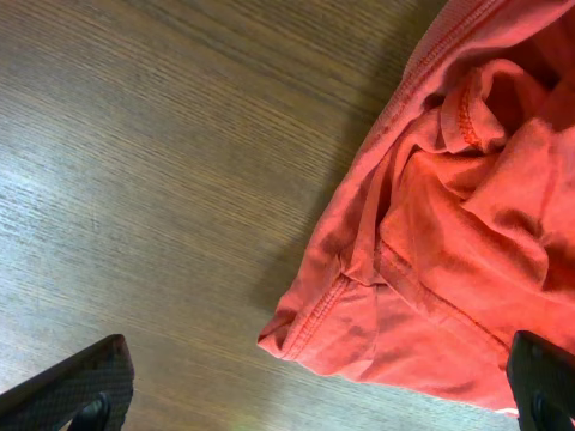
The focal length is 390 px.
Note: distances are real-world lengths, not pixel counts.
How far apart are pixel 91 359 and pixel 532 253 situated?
0.197m

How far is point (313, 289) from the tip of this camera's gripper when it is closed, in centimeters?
12.4

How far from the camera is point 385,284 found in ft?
0.690

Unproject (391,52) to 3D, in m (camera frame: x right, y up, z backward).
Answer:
(0.048, 0.075, -0.175)

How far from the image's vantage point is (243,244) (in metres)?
0.228

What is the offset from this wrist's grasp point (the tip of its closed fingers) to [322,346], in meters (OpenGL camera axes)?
(0.013, -0.044, -0.135)

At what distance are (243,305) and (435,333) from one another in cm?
11.8

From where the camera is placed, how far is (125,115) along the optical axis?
201 millimetres

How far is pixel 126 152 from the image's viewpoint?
8.24 inches

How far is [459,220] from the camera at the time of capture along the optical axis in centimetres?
18.6

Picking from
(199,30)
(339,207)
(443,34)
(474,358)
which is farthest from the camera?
(474,358)

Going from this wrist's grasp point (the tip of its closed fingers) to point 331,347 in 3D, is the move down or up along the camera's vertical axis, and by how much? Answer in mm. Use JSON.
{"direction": "down", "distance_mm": 45}

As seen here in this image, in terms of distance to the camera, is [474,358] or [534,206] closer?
[534,206]

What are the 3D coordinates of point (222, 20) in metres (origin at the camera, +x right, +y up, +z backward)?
(-0.029, 0.087, -0.177)

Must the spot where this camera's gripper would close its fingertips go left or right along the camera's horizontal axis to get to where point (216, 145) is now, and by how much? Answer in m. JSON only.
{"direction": "left", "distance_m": 0.044}

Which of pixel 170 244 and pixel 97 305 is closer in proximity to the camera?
pixel 170 244

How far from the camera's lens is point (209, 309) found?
251mm

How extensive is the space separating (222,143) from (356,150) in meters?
0.068

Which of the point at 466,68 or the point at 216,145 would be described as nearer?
the point at 466,68

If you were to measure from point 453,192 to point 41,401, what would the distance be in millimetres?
176

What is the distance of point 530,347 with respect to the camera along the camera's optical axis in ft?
0.268

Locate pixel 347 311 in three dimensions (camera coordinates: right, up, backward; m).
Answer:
(0.034, -0.054, -0.215)

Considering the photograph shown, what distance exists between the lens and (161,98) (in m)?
0.195

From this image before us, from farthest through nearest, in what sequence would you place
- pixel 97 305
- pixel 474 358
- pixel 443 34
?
pixel 97 305, pixel 474 358, pixel 443 34

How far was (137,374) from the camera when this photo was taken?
281 millimetres

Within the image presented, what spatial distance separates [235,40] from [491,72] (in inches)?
4.54

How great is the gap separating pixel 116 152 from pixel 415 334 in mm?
196
